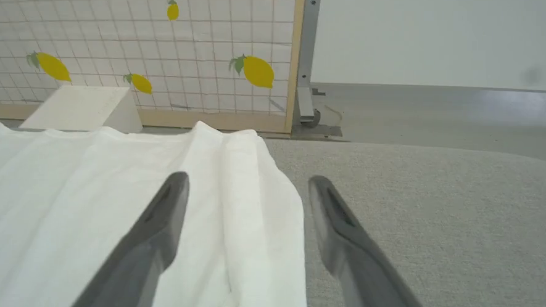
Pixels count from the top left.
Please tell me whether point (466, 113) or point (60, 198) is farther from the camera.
point (466, 113)
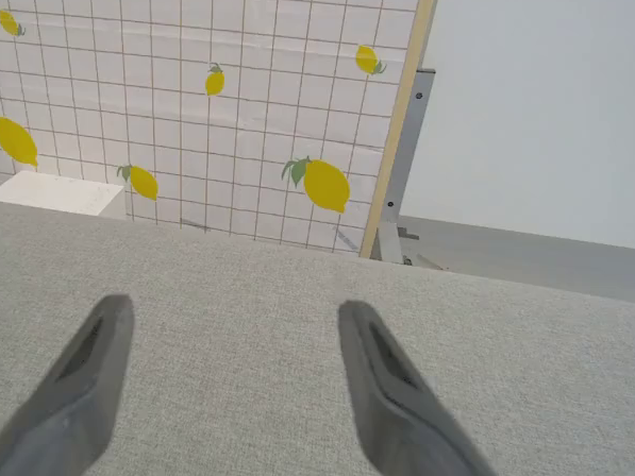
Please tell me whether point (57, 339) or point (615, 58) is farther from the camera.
point (615, 58)
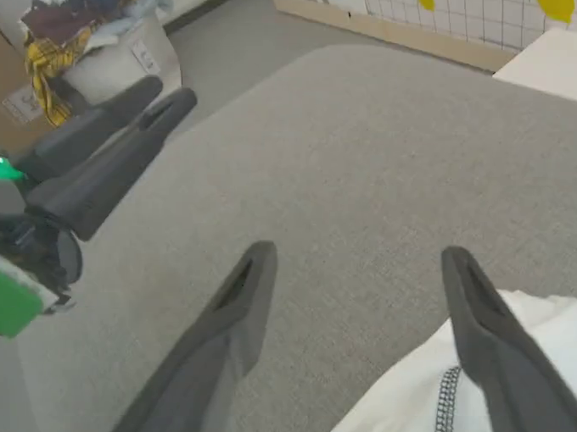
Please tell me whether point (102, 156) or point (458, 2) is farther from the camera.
point (458, 2)
